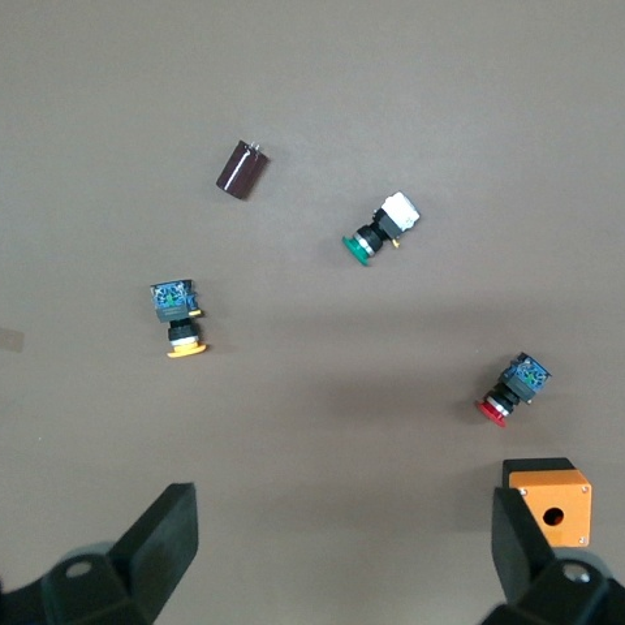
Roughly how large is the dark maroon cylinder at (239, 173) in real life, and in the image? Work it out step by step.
Actual span ~ 5.4 cm
Edges: (228, 193), (256, 146)
Apparent span = sqrt((256 - 228)**2 + (193 - 146)**2) = 55 px
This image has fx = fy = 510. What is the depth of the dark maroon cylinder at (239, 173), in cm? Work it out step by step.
Distance = focal length * actual span / apparent span = 510 * 5.4 / 55 = 50.1 cm
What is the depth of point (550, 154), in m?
0.52
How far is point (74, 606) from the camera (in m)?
0.10
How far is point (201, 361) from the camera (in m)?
0.55
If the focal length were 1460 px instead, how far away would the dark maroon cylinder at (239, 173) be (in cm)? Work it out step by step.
Distance = focal length * actual span / apparent span = 1460 * 5.4 / 55 = 143.3 cm
